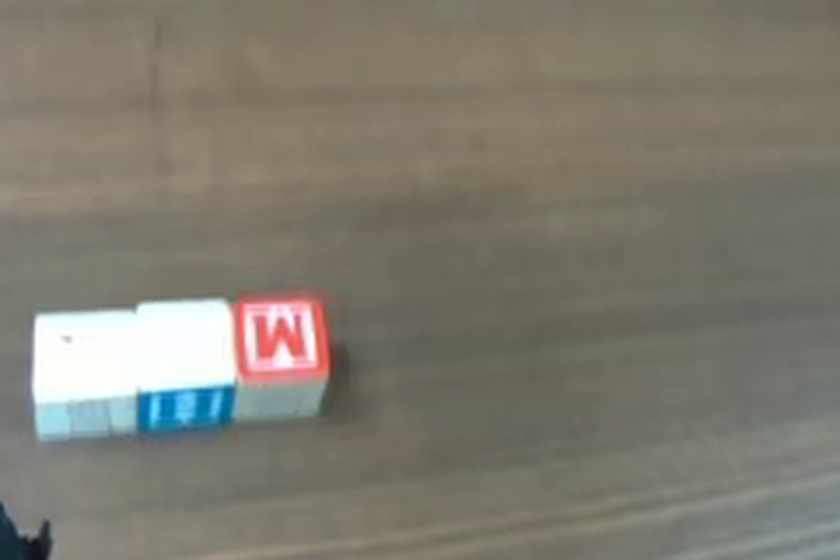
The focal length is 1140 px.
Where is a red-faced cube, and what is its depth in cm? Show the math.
Pixel: (281, 337)
Endpoints: (280, 299), (280, 418)
Size in pixels = 418 - 299 = 119 px
Real size ≈ 4.1 cm
Distance = focal length · real size / size in pixels = 1140 · 4.1 / 119 = 39.3 cm
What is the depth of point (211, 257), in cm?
42.6
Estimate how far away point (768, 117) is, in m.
0.571
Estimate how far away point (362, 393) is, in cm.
41.0
